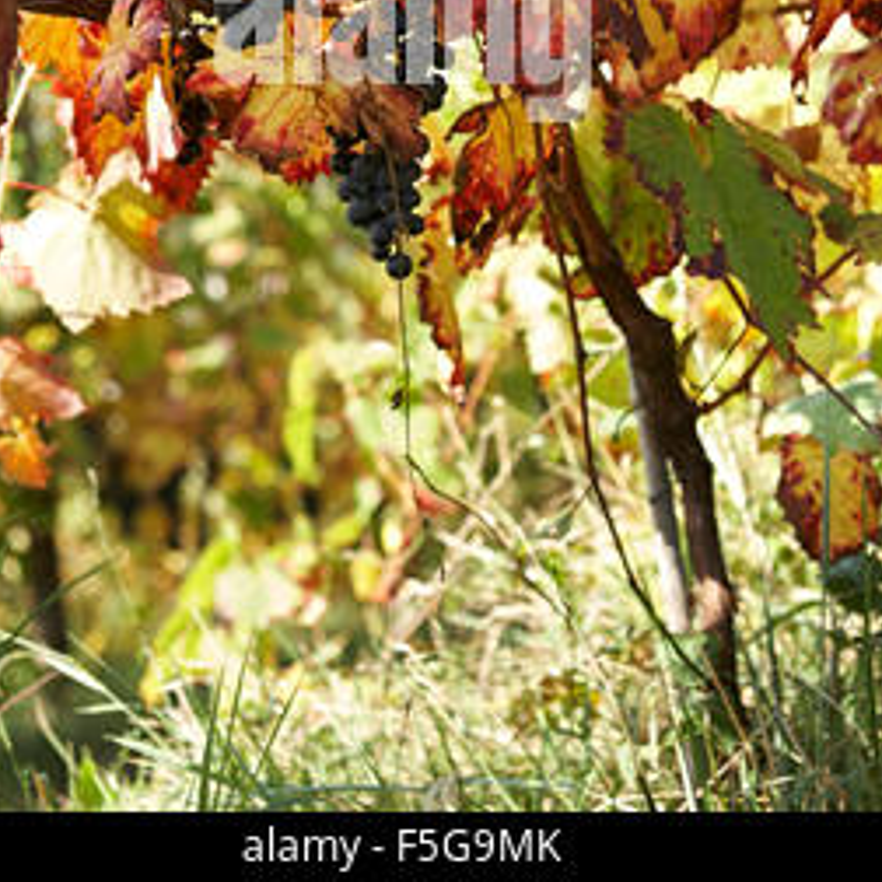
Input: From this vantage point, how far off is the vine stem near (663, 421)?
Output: 1.80 m
